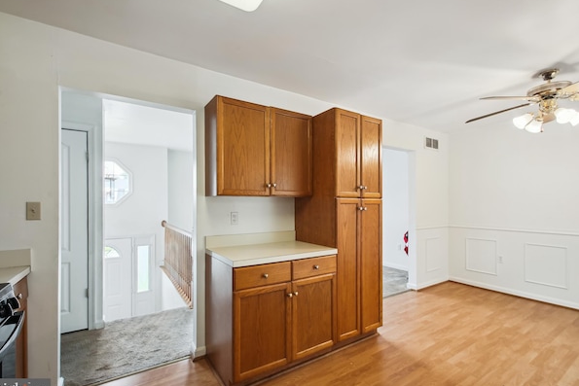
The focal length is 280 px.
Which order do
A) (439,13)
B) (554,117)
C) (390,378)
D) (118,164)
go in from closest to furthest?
(439,13) → (390,378) → (554,117) → (118,164)

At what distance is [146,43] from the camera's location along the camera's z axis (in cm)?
207

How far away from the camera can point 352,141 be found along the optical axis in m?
2.55

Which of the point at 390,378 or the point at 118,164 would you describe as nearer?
the point at 390,378

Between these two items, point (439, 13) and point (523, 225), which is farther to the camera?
point (523, 225)

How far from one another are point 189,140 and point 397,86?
3.96 metres

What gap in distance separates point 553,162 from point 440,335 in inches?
112

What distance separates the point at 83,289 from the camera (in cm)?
288

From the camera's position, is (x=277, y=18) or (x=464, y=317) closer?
(x=277, y=18)

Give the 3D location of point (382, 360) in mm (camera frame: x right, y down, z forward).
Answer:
(790, 1411, 2326)

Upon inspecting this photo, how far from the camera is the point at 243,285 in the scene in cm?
192

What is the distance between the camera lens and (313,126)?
267cm

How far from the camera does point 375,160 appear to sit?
2754mm

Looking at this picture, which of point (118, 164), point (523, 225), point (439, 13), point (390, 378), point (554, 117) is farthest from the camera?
point (118, 164)

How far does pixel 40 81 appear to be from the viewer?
187 cm

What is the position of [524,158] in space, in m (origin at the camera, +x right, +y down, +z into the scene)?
(3.33, -0.48, 3.86)

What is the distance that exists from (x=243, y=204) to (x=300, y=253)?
0.78 meters

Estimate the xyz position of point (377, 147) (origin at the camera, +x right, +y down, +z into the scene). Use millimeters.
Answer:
(885, -460, 2779)

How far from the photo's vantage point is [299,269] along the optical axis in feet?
7.11

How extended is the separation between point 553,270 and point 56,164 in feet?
17.9

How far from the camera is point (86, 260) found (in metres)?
2.90

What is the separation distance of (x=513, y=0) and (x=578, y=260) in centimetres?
353

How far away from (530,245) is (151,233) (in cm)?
674
